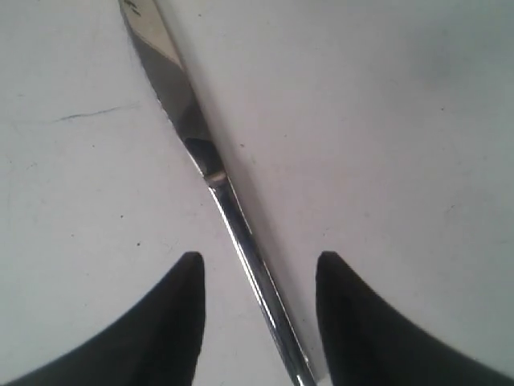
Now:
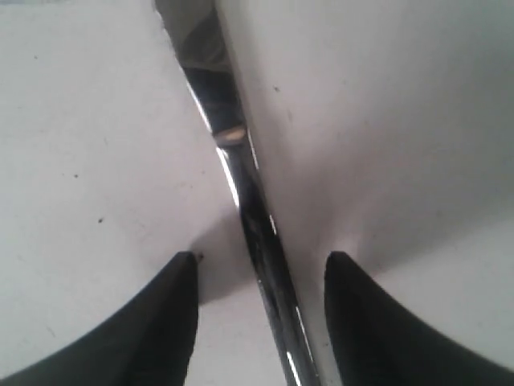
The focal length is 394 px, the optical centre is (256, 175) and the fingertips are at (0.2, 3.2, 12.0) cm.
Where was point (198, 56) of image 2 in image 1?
[190, 130]
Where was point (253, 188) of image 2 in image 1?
[237, 213]
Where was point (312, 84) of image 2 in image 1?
[265, 139]
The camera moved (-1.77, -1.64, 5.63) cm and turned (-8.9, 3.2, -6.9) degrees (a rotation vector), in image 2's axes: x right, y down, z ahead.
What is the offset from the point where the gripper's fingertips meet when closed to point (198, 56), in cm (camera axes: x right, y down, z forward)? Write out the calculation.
Same point in image 1: (190, 130)
Lens distortion: small
Corrected for the turn = (190, 130) rotated by (8.9, -3.2, 6.9) degrees = (175, 56)
Shift in x = 175 - 198 = -23 px
Pixels from centre = 175 - 256 = -81 px
Depth = (focal length * move right - pixels from centre * move ahead) / shift = (394 * (-1.77) - (-81) * 5.63) / (-23) = (-697.38 - (-456.03)) / (-23) = -241.35 / (-23) = 10.5 cm
Right of the camera = (x - centre x) * depth / focal length = (198 - 256) * 10.5 / 394 = -1.5 cm
Down from the camera = (y - centre y) * depth / focal length = (56 - 175) * 10.5 / 394 = -3.2 cm
Offset = (right, down, depth) - fingertips = (-1.5, -3.2, 10.5) - (0.2, 3.2, 12.0) = (-1.7, -6.4, -1.5) cm
Would closing now pinch that exact spot? no
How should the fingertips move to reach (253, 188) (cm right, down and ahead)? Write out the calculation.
Same point in image 1: (237, 213)
Lens distortion: small
Corrected for the turn = (237, 213) rotated by (8.9, -3.2, 6.9) degrees = (214, 148)
Shift in y = 148 - 188 = -40 px
Pixels from centre = 148 - 175 = -27 px
Depth = (focal length * move down - pixels from centre * move ahead) / shift = (394 * (-1.64) - (-27) * 5.63) / (-40) = (-646.16 - (-152.01)) / (-40) = -494.15 / (-40) = 12.4 cm
Right of the camera = (x - centre x) * depth / focal length = (253 - 256) * 12.4 / 394 = -0.1 cm
Down from the camera = (y - centre y) * depth / focal length = (188 - 175) * 12.4 / 394 = 0.4 cm
Offset = (right, down, depth) - fingertips = (-0.1, 0.4, 12.4) - (0.2, 3.2, 12.0) = (-0.3, -2.8, 0.4) cm
Would closing now pinch that exact spot? no
